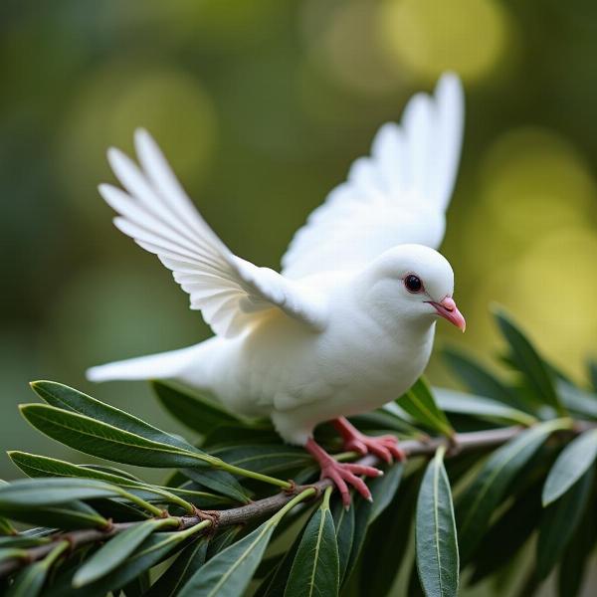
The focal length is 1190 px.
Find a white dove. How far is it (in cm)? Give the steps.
Location: (317, 289)
Edge pixels: (91, 378), (455, 175)
Apparent size = √((455 − 91)² + (378 − 175)²) = 417 px
Real size ≈ 25.9 cm
Depth = focal length × real size ÷ apparent size = 1190 × 25.9 ÷ 417 = 73.9 cm
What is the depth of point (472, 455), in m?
0.791
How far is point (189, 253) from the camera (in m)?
0.675
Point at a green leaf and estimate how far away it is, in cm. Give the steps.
Location: (107, 477)
Edge pixels: (8, 455), (221, 500)
Apparent size = √((221 − 8)² + (500 − 455)²) = 218 px
Real size ≈ 11.2 cm
Depth = focal length × real size ÷ apparent size = 1190 × 11.2 ÷ 218 = 61.1 cm
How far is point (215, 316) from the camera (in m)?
0.731
